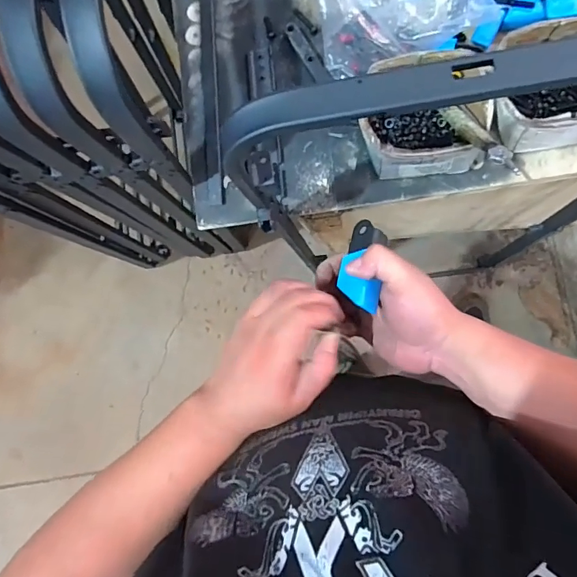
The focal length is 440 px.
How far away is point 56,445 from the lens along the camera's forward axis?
5.086 ft

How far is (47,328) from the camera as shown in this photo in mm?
1634

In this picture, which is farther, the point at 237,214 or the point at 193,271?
the point at 193,271

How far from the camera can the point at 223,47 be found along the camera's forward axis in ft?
2.17

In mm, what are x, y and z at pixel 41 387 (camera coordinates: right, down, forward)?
(-856, 337, 1643)

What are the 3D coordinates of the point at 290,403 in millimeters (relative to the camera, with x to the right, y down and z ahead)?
(3, 91, 363)

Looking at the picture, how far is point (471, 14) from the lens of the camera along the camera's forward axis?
524mm

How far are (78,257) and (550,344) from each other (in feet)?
5.22

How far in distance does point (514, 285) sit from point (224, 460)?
4.088 feet

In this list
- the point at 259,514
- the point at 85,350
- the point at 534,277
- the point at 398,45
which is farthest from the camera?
the point at 85,350

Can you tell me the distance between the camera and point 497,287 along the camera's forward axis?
1.35m

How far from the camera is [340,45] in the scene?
612 millimetres

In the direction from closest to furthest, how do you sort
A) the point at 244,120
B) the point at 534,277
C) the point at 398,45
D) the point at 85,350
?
the point at 244,120 → the point at 398,45 → the point at 534,277 → the point at 85,350

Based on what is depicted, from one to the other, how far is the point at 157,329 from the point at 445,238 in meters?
0.97

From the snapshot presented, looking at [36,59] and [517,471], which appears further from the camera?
[36,59]

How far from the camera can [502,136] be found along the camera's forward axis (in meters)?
0.58

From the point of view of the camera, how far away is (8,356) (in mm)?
1602

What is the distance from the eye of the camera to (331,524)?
10.63 inches

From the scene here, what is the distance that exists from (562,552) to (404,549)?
76 mm

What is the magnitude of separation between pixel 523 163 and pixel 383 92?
391mm

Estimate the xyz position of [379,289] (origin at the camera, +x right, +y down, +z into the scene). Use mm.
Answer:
(81, 0, 382)

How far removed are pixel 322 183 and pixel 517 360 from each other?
38.6cm

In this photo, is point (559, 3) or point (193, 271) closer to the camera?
point (559, 3)
